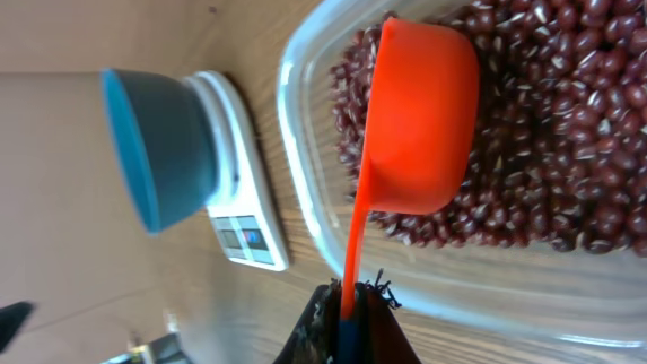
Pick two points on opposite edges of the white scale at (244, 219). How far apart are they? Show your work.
Physical size ~ 21.2 cm
Opposite edges: (203, 71), (257, 266)
Size in pixels = sqrt((257 - 203)**2 + (266 - 71)**2) = 202 px
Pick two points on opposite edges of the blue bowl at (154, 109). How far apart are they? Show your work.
Physical size ~ 13.7 cm
Opposite edges: (145, 73), (183, 218)
Size in pixels = sqrt((183 - 145)**2 + (218 - 73)**2) = 150 px
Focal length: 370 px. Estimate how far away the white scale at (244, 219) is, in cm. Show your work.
Distance from the camera = focal length * physical size / size in pixels = 370 * 21.2 / 202 = 38.8 cm
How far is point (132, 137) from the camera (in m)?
0.419
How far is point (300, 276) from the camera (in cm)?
36.0
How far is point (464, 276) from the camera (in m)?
0.205
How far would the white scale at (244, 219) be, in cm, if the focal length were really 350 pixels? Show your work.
Distance from the camera = focal length * physical size / size in pixels = 350 * 21.2 / 202 = 36.7 cm
